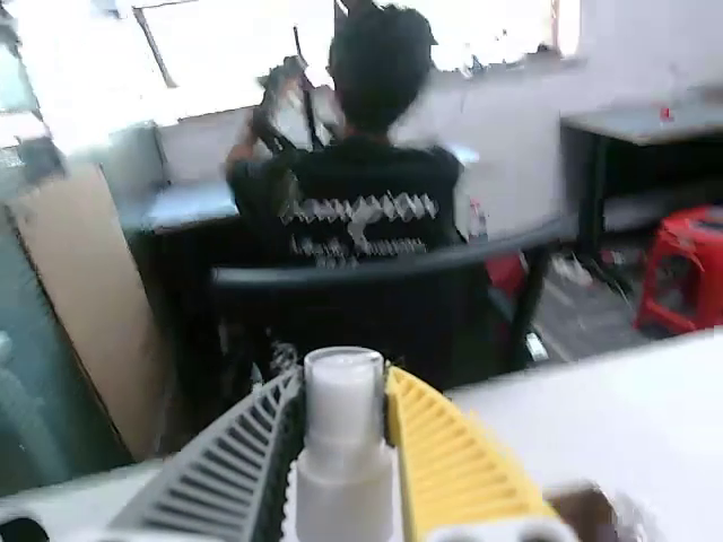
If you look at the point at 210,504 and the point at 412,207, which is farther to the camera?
the point at 412,207

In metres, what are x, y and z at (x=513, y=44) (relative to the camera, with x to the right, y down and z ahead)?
(0.698, -1.070, 2.374)

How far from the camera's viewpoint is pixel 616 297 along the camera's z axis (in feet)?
7.241

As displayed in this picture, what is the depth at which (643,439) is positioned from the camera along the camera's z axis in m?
0.554

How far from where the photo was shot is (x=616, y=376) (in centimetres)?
65.1

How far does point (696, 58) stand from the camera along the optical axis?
2470 mm

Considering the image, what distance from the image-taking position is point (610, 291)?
89.13 inches

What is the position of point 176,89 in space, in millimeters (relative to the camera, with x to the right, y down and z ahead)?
(-816, -816, 2249)

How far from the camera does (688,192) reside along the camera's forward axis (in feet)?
8.516

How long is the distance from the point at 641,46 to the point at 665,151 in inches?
20.19

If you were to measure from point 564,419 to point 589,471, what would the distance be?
80mm

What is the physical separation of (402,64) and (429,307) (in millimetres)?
379

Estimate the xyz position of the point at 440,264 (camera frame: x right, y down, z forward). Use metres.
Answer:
(0.105, -0.014, 0.692)

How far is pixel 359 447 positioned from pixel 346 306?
0.599 metres

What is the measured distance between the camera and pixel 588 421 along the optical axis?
594 millimetres

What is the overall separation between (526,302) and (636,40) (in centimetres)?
222.6

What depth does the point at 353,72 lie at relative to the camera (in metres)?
0.797

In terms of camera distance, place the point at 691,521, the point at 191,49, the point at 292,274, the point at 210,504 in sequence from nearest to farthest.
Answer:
the point at 210,504
the point at 691,521
the point at 292,274
the point at 191,49

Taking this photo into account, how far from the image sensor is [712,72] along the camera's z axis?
2.506 meters

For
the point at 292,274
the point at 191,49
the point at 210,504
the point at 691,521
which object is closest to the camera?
the point at 210,504

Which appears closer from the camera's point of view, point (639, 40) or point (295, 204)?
point (295, 204)

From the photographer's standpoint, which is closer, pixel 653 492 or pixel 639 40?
pixel 653 492

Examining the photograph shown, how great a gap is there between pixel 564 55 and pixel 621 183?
68.4 centimetres
